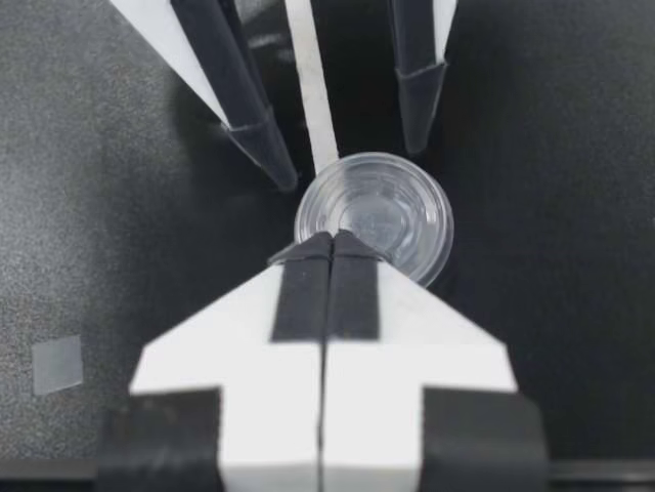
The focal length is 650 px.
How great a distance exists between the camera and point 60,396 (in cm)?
22.6

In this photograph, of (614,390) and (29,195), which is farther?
(29,195)

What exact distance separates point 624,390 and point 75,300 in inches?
7.30

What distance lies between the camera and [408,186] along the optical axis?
0.668 feet

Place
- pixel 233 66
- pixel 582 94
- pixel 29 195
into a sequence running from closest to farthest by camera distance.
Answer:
pixel 233 66, pixel 582 94, pixel 29 195

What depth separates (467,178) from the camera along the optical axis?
0.22 m

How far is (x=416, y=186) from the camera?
0.666ft

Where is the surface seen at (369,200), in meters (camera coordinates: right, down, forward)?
(0.014, -0.017, 0.206)

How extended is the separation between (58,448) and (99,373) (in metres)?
0.03

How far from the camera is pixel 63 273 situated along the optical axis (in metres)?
0.24

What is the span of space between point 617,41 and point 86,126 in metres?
0.20

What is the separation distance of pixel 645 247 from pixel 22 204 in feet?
0.73

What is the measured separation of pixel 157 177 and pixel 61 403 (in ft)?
0.28

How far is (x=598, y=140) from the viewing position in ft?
0.71

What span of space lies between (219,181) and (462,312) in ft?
0.32

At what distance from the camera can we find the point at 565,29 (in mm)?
228

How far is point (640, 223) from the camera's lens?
0.678ft

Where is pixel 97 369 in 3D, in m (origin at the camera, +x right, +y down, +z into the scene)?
(-0.079, 0.040, 0.226)

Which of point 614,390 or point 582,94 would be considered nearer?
point 614,390

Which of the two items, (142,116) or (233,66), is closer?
(233,66)

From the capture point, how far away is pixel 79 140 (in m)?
0.25

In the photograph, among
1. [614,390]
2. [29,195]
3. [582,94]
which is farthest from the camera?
[29,195]

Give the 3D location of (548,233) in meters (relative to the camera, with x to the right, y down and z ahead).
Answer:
(0.072, -0.007, 0.211)
